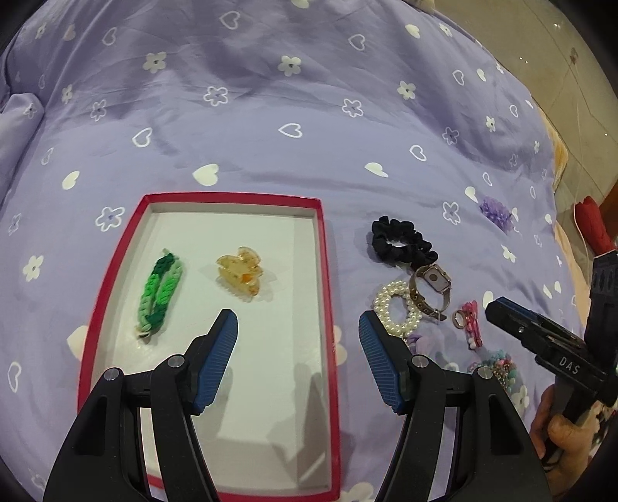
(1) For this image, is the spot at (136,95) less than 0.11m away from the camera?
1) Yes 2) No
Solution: 2) No
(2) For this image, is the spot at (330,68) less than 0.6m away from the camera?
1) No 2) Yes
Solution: 2) Yes
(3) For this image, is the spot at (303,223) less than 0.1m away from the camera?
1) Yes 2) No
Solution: 2) No
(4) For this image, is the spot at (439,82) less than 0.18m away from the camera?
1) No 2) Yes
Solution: 1) No
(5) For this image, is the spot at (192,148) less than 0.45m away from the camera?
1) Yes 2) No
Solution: 1) Yes
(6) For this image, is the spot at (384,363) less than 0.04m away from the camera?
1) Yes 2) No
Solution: 2) No
